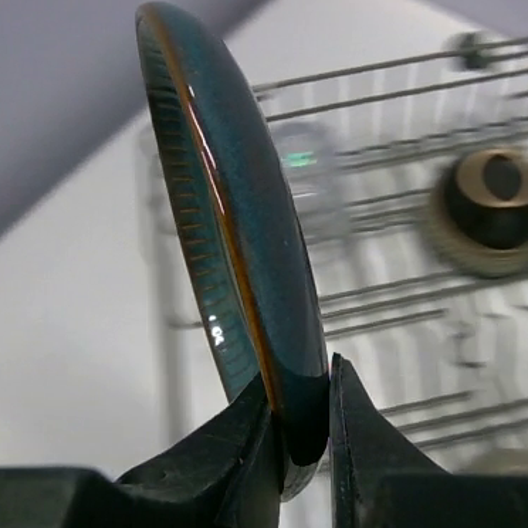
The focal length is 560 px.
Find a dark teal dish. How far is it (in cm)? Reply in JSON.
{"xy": [239, 232], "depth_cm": 10.4}
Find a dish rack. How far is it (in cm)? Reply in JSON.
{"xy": [466, 359], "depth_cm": 43.4}
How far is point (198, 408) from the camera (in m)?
0.434
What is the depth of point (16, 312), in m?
0.480
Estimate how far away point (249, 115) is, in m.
0.111
